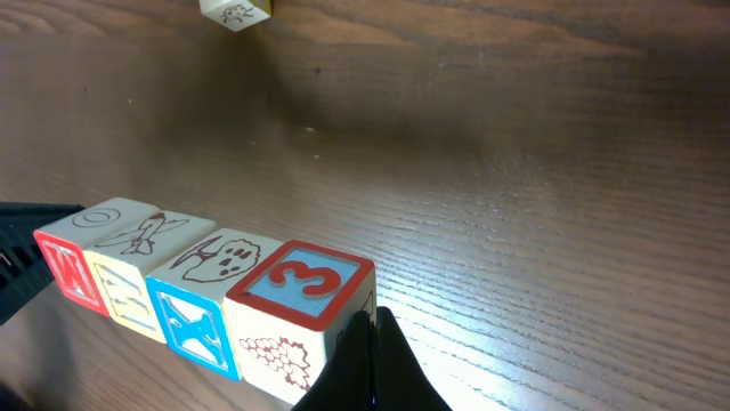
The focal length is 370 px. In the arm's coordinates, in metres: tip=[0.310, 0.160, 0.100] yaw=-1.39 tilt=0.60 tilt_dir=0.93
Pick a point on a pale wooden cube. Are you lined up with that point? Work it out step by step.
Pale wooden cube: at (292, 304)
Going straight down, the gripper lands at: (450, 270)
Gap right in the picture ~ -0.013 m
Gap up in the picture ~ 0.010 m (as if seen from straight overhead; perspective puts the point's pixel below the landing spot)
Picture right, in the arm's axes = (cos(yaw), sin(yaw)) = (cos(-1.39), sin(-1.39)) = (0.180, -0.984)
Picture up, in the arm's axes = (-sin(yaw), cos(yaw)) = (0.984, 0.180)
Move = gap right * picture right + gap up * picture up = -0.013 * (0.180, -0.984) + 0.010 * (0.984, 0.180) = (0.007, 0.015) m
Goal = tip + move = (0.310, 0.160) + (0.007, 0.015) = (0.317, 0.175) m
Distance to move = sqrt(0.007**2 + 0.015**2) = 0.017 m
Lined up (within 0.02 m)? 0.017 < 0.02, so yes
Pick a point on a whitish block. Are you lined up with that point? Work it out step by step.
Whitish block: at (76, 232)
Going straight down, the gripper lands at: (450, 270)
Gap right in the picture ~ -0.105 m
Gap up in the picture ~ 0.023 m
Picture right, in the arm's axes = (cos(yaw), sin(yaw)) = (cos(-1.39), sin(-1.39)) = (0.180, -0.984)
Picture up, in the arm's axes = (-sin(yaw), cos(yaw)) = (0.984, 0.180)
Move = gap right * picture right + gap up * picture up = -0.105 * (0.180, -0.984) + 0.023 * (0.984, 0.180) = (0.004, 0.107) m
Goal = tip + move = (0.310, 0.160) + (0.004, 0.107) = (0.314, 0.267) m
Distance to move = sqrt(0.004**2 + 0.107**2) = 0.107 m
Lined up (within 0.02 m)? 0.107 >= 0.02, so no
